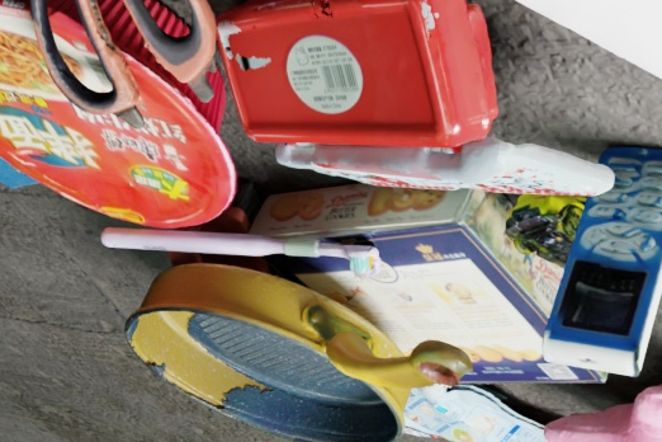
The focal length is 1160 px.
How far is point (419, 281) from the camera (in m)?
0.742
